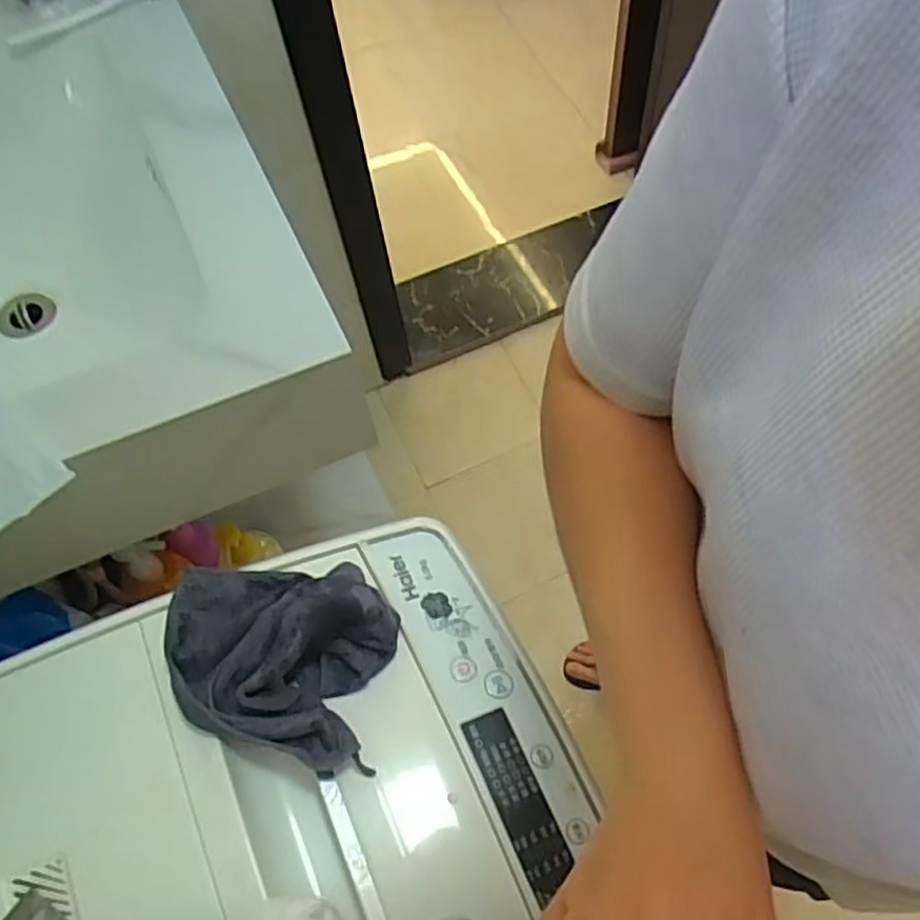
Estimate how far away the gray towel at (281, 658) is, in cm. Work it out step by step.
Edge pixels: (163, 647), (397, 647)
Actual size: about 16.2 cm
Size in pixels = 397 - 163 = 234 px
Focal length: about 740 px
Distance from the camera = focal length * actual size / size in pixels = 740 * 16.2 / 234 = 51.2 cm
